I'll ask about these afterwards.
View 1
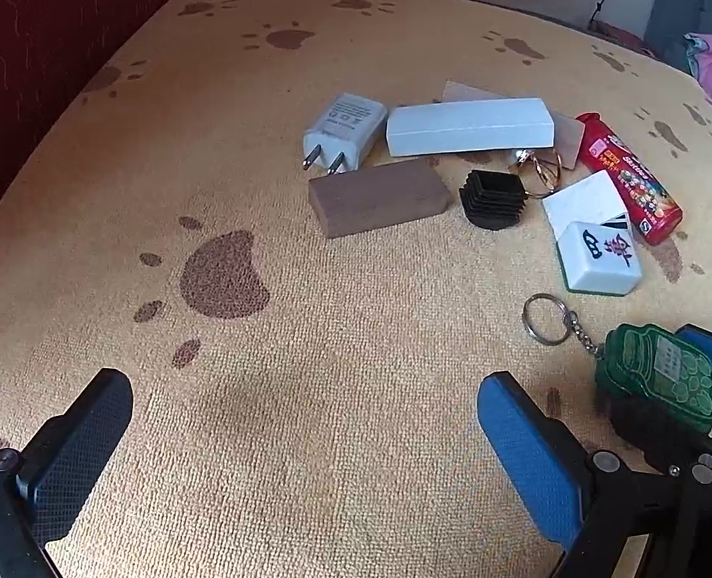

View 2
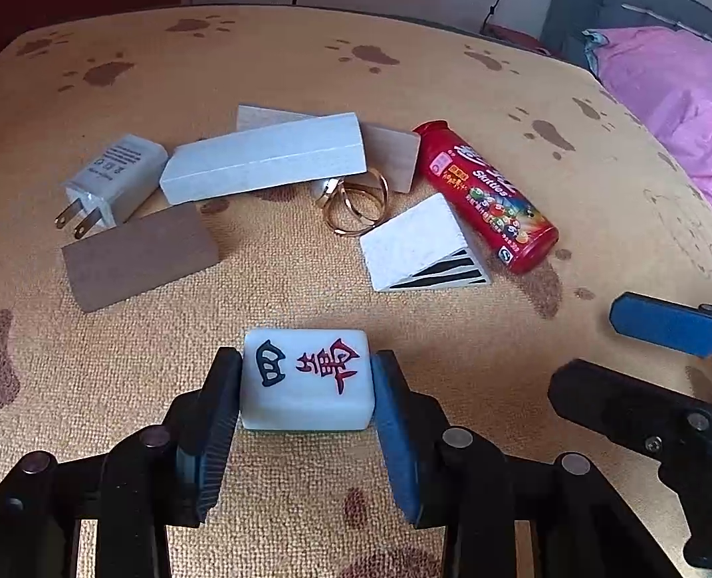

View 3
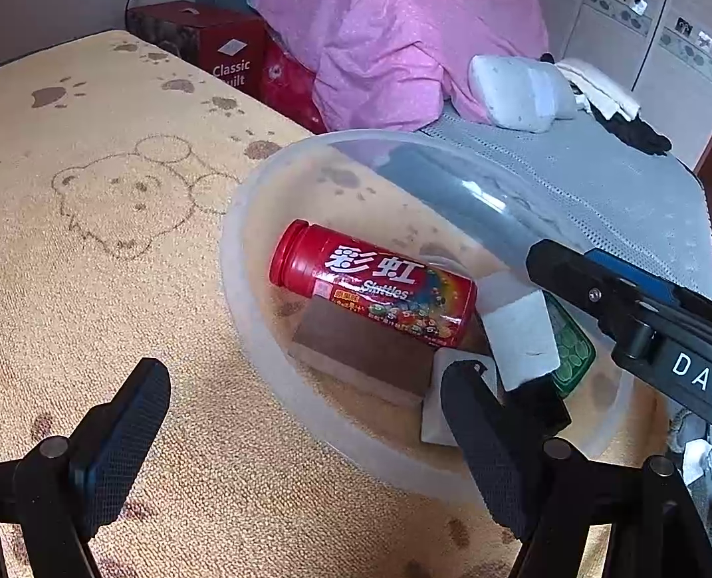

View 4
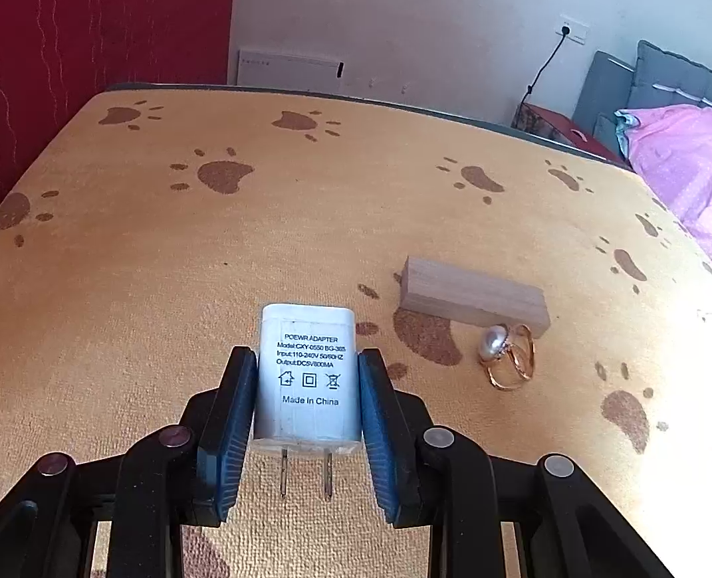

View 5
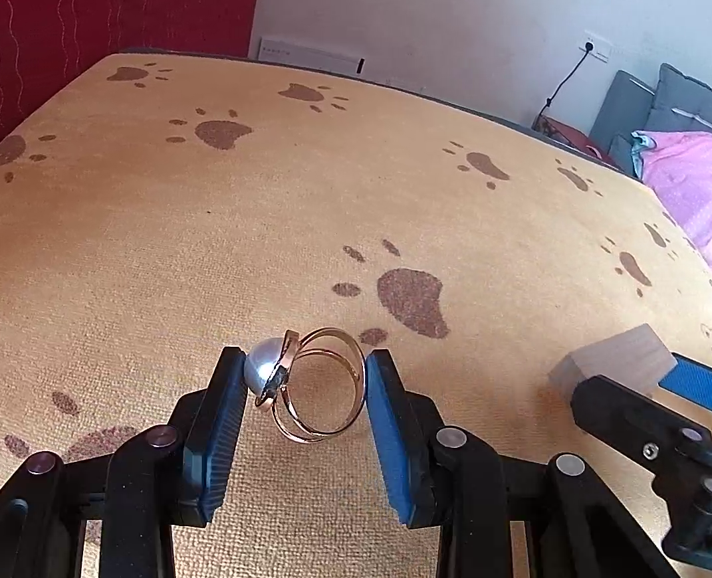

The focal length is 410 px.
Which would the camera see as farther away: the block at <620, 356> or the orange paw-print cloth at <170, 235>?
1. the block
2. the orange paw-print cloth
2.
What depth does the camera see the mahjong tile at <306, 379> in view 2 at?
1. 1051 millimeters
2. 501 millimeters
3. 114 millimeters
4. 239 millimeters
3.
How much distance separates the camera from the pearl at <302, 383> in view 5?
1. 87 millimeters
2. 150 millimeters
2.
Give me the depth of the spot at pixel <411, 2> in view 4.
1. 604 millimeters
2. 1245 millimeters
2.
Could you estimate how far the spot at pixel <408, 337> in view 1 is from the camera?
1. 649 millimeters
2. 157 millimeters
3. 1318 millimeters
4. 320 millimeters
2.
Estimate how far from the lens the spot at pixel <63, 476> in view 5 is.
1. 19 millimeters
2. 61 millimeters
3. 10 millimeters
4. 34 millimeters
2.
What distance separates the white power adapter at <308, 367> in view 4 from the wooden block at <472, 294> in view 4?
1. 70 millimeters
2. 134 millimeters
2.
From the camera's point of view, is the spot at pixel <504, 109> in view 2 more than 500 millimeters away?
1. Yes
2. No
2.
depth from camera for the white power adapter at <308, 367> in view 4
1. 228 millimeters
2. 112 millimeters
2.
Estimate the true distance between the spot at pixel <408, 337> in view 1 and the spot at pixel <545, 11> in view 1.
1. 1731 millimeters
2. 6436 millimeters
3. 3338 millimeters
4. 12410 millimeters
1.
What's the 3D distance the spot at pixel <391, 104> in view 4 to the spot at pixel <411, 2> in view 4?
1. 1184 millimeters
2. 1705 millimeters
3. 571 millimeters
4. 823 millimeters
1.
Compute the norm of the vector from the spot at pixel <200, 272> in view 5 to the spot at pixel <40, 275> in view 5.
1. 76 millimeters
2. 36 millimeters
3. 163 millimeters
1.
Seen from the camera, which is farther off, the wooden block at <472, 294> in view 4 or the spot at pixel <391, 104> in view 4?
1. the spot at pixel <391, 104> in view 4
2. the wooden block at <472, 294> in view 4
1.
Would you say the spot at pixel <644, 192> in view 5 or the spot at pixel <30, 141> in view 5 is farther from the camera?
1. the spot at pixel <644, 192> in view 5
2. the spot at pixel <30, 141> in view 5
1.
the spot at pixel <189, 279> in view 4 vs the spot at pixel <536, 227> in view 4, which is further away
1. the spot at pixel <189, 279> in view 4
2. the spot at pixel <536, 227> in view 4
2.
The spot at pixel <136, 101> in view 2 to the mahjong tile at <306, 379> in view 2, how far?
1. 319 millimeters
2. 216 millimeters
2.
